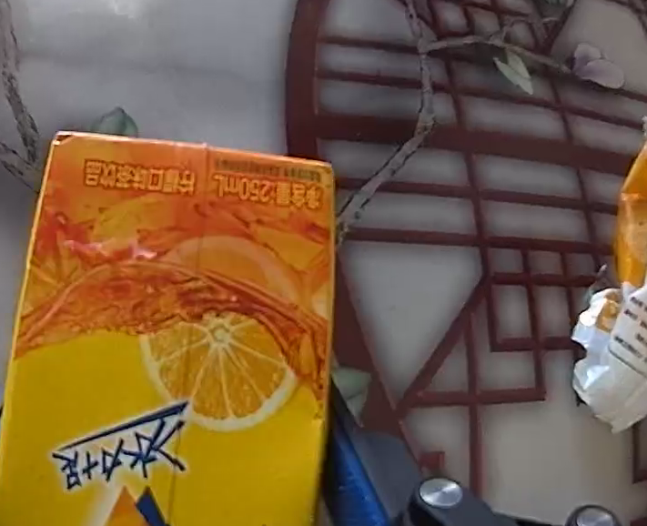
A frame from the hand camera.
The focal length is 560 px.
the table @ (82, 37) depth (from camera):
169 mm.
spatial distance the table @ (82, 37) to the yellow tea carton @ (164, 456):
150 mm.
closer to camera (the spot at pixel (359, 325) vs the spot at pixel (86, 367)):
The spot at pixel (86, 367).
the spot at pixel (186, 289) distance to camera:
92 mm.
